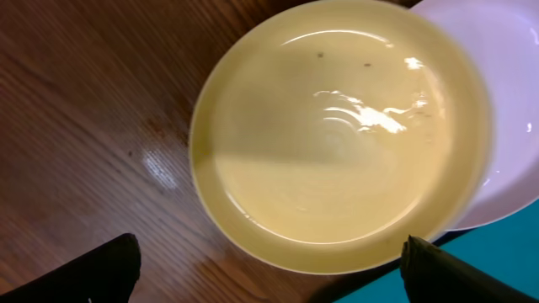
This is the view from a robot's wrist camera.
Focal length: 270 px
1. Vertically, in the gripper's view, how far is the white plate at (493,25) from the jaws' center line (centimetres)?
Up 7 centimetres.
2. Does the end effector have to travel left to line up with the white plate at (493,25)?
Nope.
3. how much further forward from the fingertips to the white plate at (493,25)
[centimetres]
14 centimetres.
